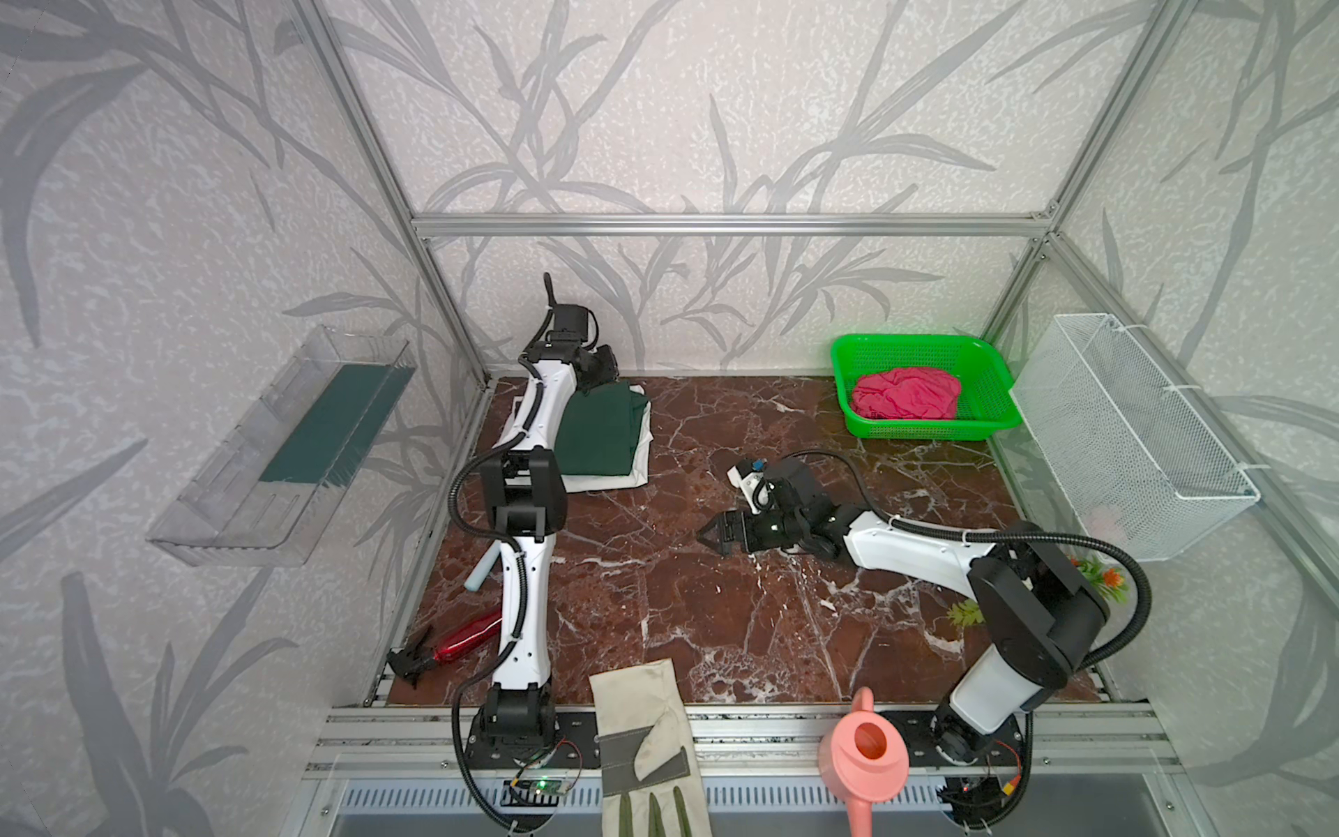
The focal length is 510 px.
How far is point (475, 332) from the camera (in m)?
1.186
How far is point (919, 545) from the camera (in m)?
0.566
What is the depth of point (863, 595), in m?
0.896
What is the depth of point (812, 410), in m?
1.173
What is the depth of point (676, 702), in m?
0.780
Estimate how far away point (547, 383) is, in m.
0.755
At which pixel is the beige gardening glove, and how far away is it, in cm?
(640, 712), 76.9 cm
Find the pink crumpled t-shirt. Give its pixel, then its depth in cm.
(918, 393), 113.1 cm
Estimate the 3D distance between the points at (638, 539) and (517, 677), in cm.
34.2
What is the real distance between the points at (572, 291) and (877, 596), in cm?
85.2
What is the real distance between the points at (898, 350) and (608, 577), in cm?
82.2
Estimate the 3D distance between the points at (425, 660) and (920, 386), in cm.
106.7
